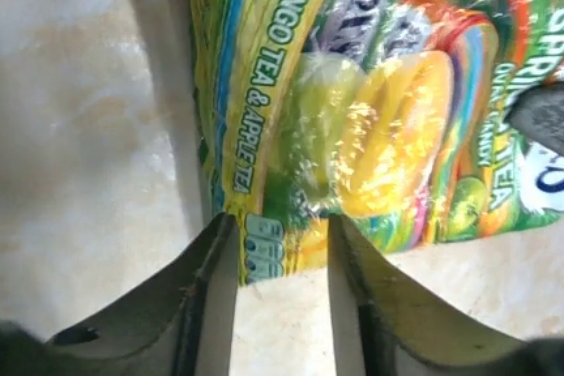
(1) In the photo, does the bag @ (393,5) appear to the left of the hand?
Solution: no
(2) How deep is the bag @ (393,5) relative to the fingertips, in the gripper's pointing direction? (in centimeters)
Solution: approx. 2.8 cm
